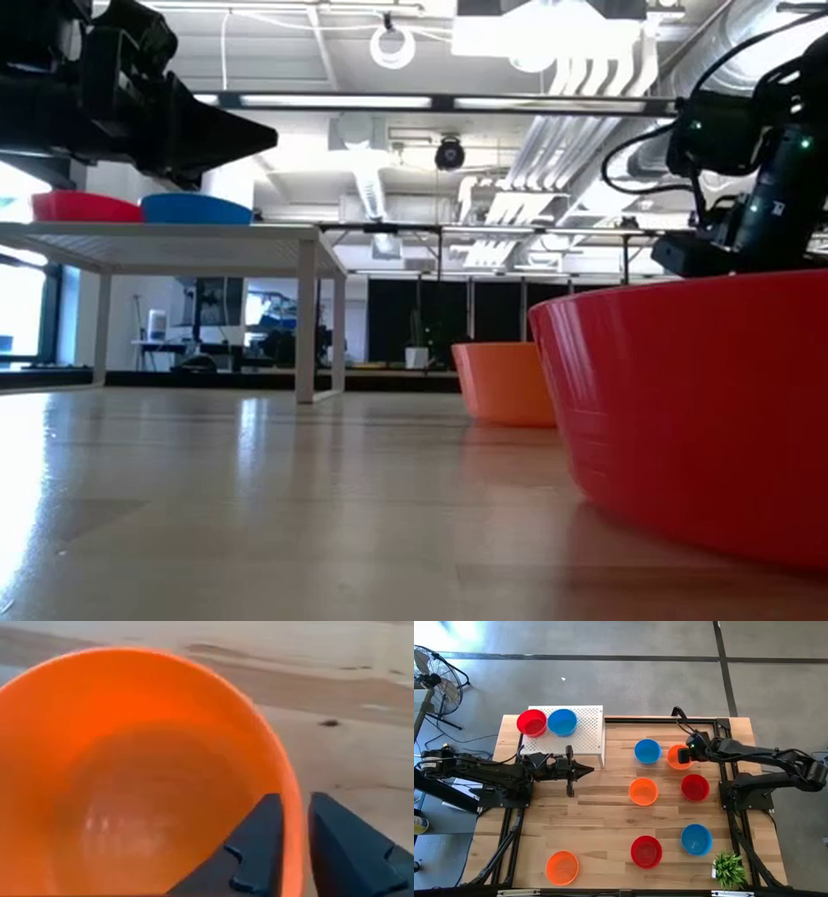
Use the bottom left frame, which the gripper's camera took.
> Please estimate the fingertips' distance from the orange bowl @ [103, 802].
Approximately 3.1 in.
